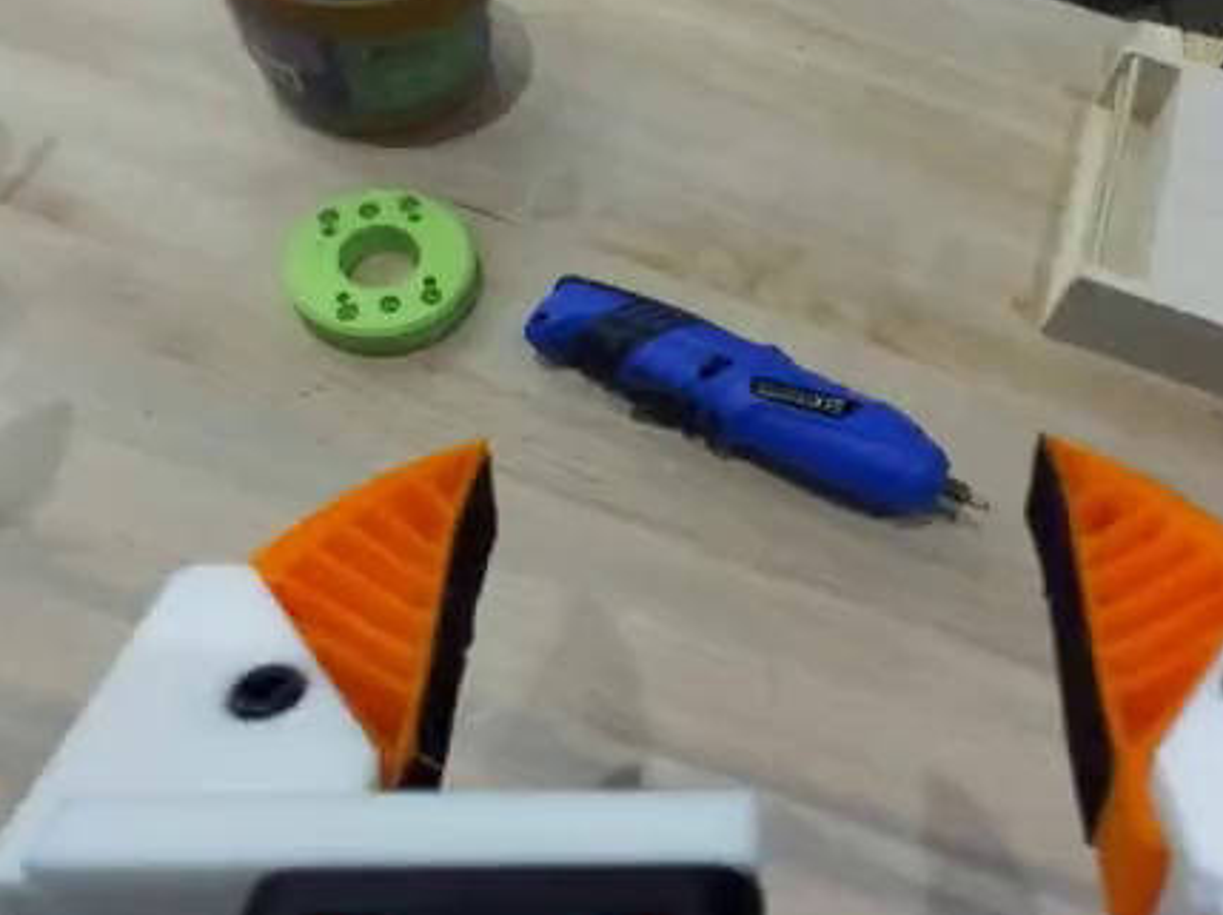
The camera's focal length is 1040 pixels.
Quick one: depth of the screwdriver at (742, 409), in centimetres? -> 46.4 cm from the camera.
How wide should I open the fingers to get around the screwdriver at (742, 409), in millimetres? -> roughly 52 mm
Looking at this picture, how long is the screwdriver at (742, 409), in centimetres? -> Somewhere around 22.2 cm.
